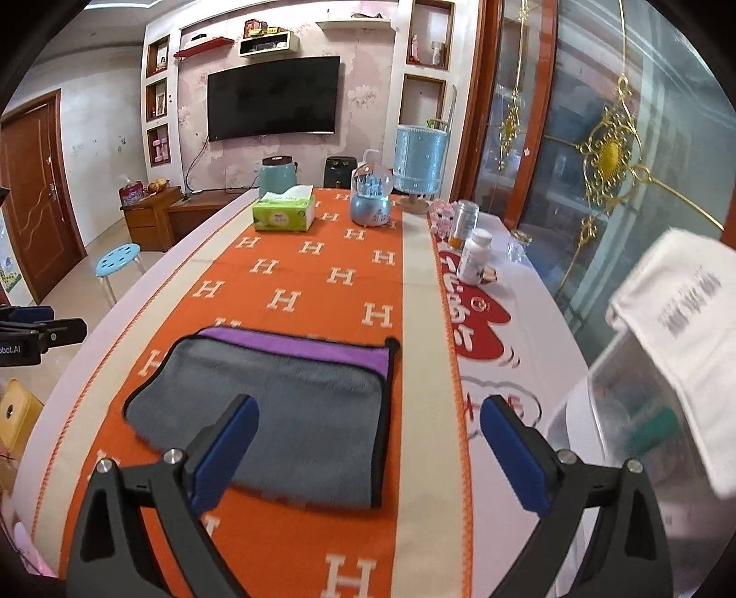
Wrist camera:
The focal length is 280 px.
Depth to the surface at <304, 480>, please. Give it in meters. Roughly is fine. Tell me briefly.
Answer: Estimated at 0.22 meters.
How far is the surface at <267, 258> from me, looking through this camera? Give it in meters. Roughly is fine. Tell me briefly.
Answer: The surface at <267, 258> sits about 0.52 meters away.
For this image, determine the depth of the surface at <329, 261>. Give it in meters. Roughly is fine. Tell me briefly.
Answer: Maybe 0.53 meters.
I'd like to know the distance between the surface at <329, 261> and the surface at <326, 336>. Give it in meters. Roughly is fine. Tell me briefly.
Answer: My estimate is 0.20 meters.
the depth at the surface at <352, 76>? Give it in meters. Roughly is fine. Tell me briefly.
Answer: That's 1.49 meters.
How far is the surface at <352, 76> from the surface at <304, 480>? Give it in meters. Roughly is fine. Tell me briefly.
Answer: About 2.27 meters, straight-line.
So how far away from us is the surface at <434, 125> in this picture? Give it in meters. Roughly is fine. Tell me briefly.
Answer: The surface at <434, 125> sits about 1.64 meters away.
